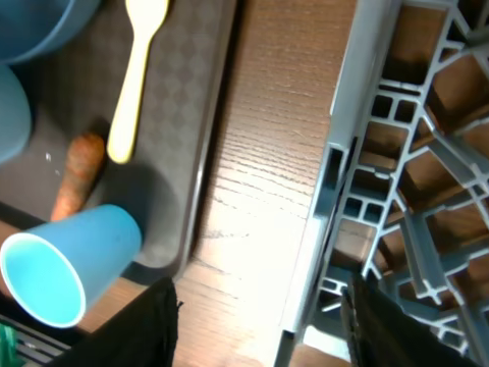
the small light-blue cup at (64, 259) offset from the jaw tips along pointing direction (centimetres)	10.7
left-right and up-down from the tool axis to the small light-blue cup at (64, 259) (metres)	left 0.129, down 0.068
